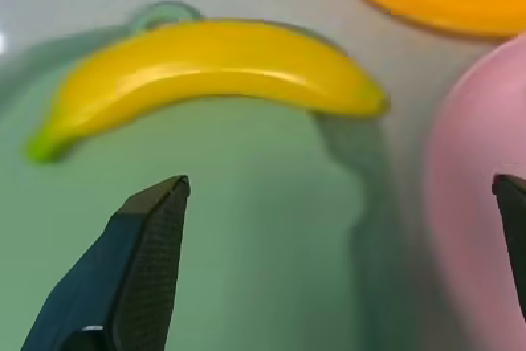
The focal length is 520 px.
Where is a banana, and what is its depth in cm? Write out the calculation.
Pixel: (204, 57)
Endpoints: (54, 99), (349, 58)
Apparent size = √((349 - 54)² + (99 - 58)²) = 298 px
Physical size ≈ 13.6 cm
Distance = focal length × physical size / apparent size = 520 × 13.6 / 298 = 23.7 cm
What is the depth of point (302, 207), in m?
0.222
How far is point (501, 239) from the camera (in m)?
0.205
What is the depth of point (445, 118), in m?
0.217
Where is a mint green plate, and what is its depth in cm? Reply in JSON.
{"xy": [296, 325], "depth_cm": 19.7}
